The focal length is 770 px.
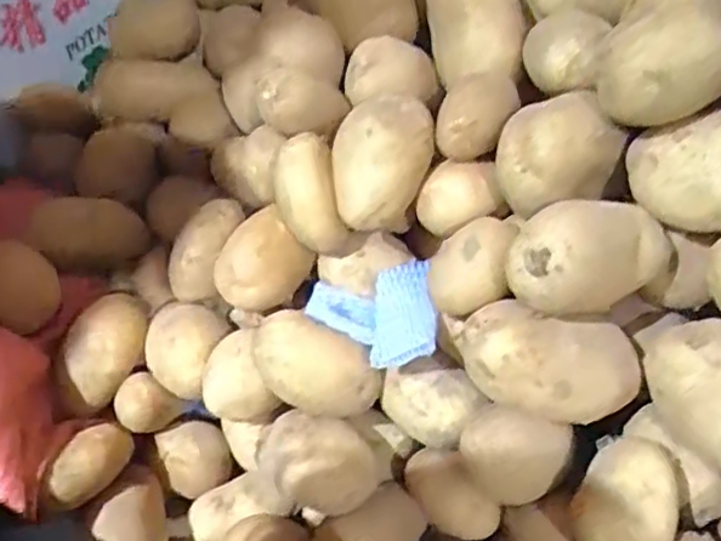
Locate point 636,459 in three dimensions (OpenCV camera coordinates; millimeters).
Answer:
(180, 123, 504)

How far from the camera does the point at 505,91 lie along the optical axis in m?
0.607

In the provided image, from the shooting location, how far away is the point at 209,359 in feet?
2.123

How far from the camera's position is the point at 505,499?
548 millimetres

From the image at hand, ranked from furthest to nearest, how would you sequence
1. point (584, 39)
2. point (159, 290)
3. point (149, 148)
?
point (149, 148) → point (159, 290) → point (584, 39)

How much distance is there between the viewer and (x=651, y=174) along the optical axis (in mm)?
539

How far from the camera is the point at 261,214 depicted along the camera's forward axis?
671 millimetres

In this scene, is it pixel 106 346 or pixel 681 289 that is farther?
pixel 106 346

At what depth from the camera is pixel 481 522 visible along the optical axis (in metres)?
0.559

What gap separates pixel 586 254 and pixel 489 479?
0.572 feet

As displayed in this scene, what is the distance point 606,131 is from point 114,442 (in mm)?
469

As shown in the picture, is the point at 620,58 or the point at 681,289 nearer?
the point at 620,58

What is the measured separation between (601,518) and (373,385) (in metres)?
0.194

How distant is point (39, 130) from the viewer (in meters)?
0.860

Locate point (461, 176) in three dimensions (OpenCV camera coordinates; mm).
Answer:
(81, -75, 614)

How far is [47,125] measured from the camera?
2.809 feet

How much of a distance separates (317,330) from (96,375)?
0.220 metres

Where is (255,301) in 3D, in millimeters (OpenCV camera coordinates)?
(-88, 26, 643)

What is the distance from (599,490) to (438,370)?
155 millimetres

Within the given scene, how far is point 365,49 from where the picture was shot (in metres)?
0.677

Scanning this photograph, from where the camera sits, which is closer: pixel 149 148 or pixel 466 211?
pixel 466 211

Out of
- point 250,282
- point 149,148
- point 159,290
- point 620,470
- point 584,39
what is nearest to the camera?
point 620,470

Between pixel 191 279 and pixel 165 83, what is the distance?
261 millimetres
